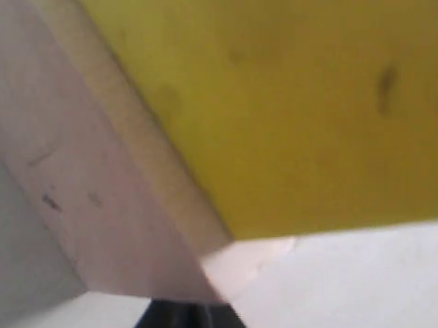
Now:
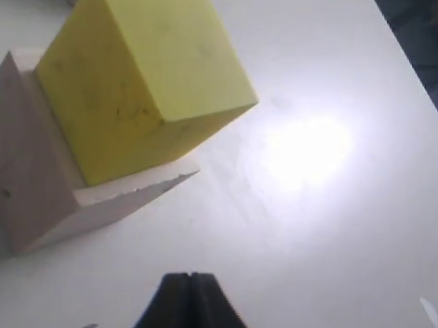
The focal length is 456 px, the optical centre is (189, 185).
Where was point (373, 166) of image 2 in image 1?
out of view
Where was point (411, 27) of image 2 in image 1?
out of view
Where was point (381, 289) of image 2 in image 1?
out of view
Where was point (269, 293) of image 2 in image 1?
out of view
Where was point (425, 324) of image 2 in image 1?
out of view
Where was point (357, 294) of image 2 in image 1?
out of view
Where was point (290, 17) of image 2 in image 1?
out of view
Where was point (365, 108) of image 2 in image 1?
out of view
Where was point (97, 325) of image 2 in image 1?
out of view
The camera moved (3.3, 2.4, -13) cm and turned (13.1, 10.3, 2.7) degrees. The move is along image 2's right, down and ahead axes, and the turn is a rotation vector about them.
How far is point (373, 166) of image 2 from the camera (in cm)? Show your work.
In image 1: out of view, so can't triangulate
Estimated depth: about 57.1 cm
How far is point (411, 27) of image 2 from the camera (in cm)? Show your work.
In image 1: out of view, so can't triangulate
Estimated depth: about 276.5 cm
